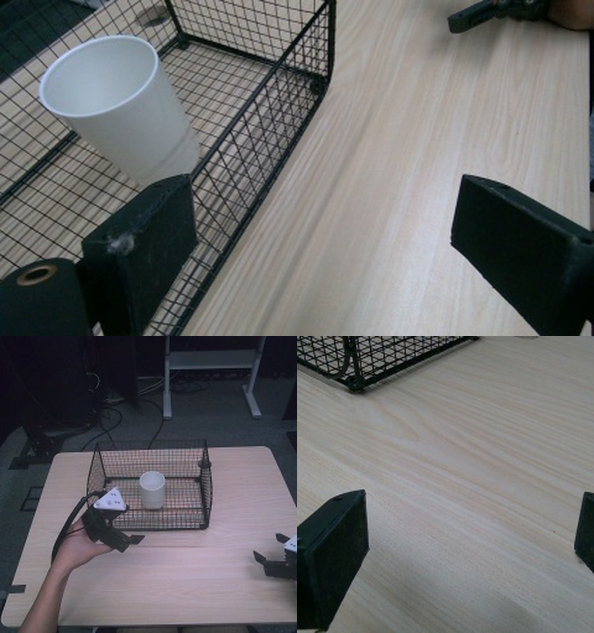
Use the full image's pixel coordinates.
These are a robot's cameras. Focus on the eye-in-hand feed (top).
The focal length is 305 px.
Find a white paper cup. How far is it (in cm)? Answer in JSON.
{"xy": [122, 105], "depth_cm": 17.2}
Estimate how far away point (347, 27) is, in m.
0.379
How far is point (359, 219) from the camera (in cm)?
24.9
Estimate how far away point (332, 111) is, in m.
0.309
